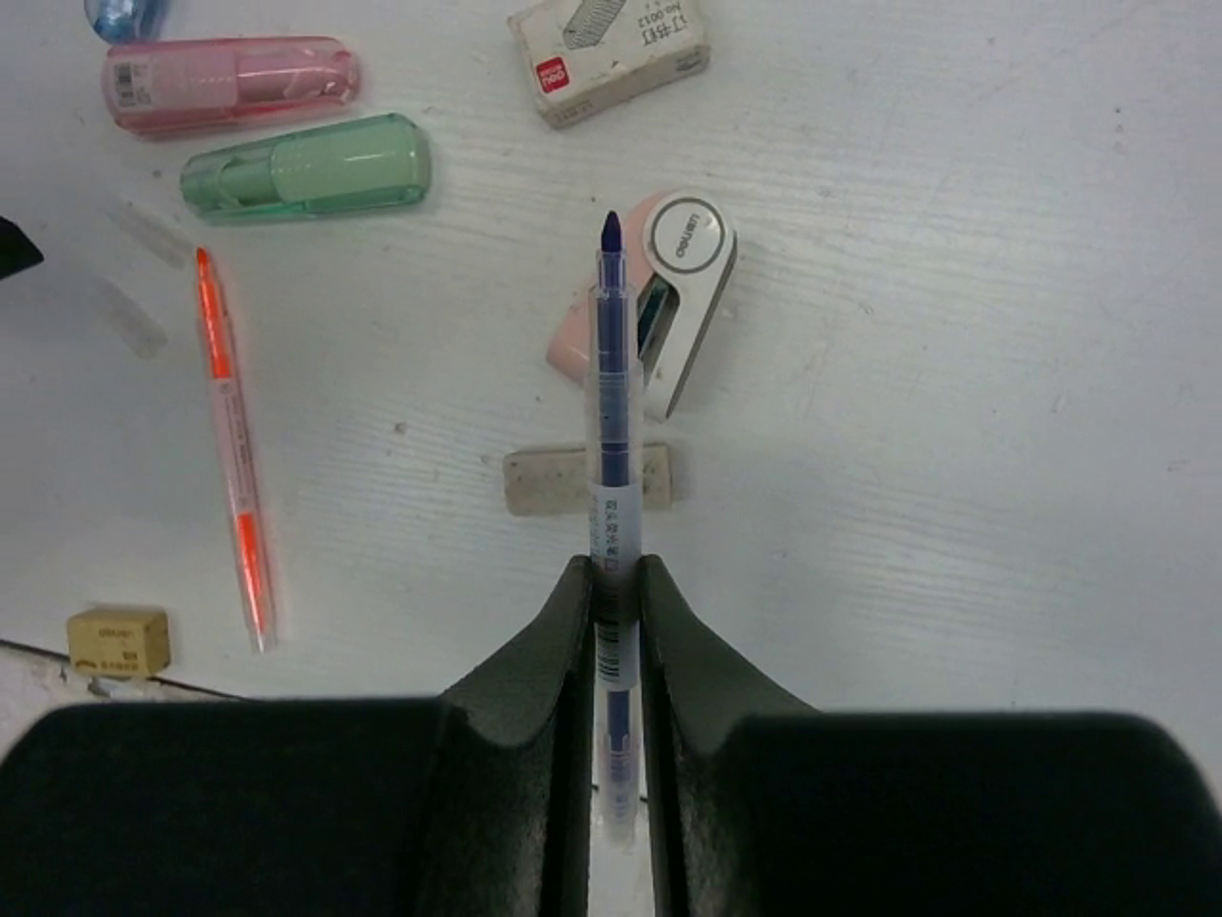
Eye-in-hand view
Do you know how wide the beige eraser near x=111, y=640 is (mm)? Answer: Approximately 36 mm.
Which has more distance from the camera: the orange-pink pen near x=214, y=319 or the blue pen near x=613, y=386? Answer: The orange-pink pen.
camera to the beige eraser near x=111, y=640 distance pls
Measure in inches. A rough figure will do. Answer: Around 11 in.
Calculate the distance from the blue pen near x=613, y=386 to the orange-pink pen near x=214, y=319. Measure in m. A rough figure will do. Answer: Around 0.20 m, point to point.
